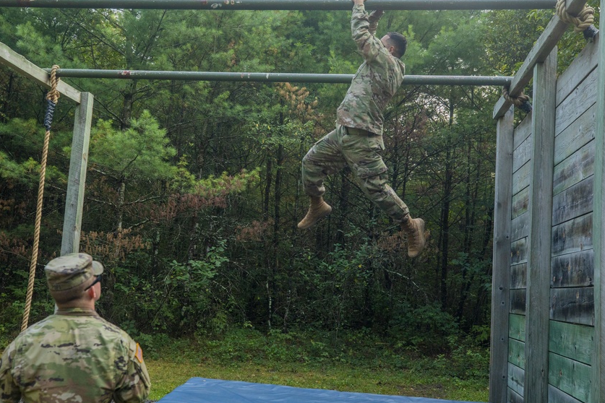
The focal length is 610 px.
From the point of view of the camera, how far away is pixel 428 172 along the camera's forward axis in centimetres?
947

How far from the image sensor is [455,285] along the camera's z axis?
964 cm

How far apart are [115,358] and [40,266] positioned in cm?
718

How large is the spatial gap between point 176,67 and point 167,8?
5.56 m

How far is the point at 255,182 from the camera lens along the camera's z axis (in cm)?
994

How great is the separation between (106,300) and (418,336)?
172 inches

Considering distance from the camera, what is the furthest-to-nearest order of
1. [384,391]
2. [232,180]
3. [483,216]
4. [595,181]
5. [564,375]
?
[483,216]
[232,180]
[384,391]
[564,375]
[595,181]

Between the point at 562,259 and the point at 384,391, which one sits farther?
the point at 384,391

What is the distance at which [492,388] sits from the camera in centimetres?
381

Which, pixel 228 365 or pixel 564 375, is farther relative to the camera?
pixel 228 365

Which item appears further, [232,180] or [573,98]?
[232,180]

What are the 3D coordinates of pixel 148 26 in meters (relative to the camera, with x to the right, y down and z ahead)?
(-2.04, -2.32, 8.05)

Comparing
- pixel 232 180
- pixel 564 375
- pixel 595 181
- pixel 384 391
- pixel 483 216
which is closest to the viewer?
pixel 595 181

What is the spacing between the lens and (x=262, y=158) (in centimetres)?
989

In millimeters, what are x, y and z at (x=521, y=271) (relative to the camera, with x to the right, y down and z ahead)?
(1207, 384, 3419)

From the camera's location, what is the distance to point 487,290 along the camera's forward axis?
360 inches

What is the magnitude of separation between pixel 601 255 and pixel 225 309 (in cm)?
732

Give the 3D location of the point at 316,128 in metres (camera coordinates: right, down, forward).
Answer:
(0.20, -1.09, 9.11)

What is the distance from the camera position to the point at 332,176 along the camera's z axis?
9491 mm

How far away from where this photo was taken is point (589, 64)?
241 cm

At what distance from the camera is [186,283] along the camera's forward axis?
7.99 m

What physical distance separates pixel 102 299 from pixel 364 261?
3653 mm

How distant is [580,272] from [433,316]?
6.58 meters
